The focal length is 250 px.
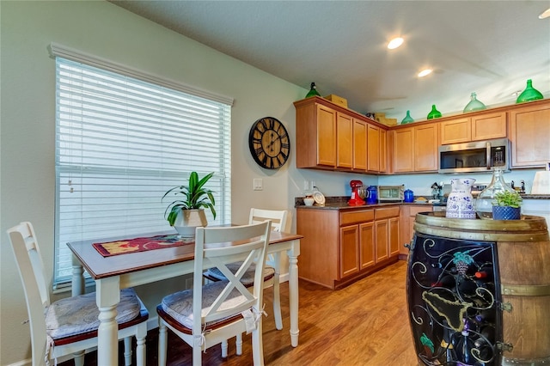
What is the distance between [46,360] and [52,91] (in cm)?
149

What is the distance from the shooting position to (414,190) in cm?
419

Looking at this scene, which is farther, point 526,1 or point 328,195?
point 328,195

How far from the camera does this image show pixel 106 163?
1.77 metres

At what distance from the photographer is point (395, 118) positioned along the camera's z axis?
4.48 m

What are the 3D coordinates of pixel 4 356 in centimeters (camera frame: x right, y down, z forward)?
(-154, 99, 141)

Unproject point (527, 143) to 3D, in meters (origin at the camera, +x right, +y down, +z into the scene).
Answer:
(3.13, -0.50, 3.08)

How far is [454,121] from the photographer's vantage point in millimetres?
3582

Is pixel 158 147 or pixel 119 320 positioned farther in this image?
pixel 158 147

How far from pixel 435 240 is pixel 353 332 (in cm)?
111

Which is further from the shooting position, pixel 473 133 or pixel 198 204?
pixel 473 133

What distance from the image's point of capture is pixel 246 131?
258cm

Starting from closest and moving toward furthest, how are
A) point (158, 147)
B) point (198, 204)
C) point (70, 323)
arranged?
point (70, 323) < point (198, 204) < point (158, 147)

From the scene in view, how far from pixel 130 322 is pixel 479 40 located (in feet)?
11.0

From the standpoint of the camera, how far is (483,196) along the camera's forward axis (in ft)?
4.27

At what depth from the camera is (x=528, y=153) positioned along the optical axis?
307 cm

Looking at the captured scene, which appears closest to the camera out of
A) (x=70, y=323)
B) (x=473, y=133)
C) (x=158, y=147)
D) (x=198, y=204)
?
(x=70, y=323)

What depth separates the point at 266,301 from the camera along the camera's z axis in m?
2.39

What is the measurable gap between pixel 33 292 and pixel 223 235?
0.79 meters

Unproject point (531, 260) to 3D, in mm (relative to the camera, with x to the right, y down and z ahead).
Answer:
(1015, 308, 981)

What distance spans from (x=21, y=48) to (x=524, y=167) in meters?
4.98

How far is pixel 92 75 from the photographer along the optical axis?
5.59ft

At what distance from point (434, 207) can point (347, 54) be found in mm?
2376
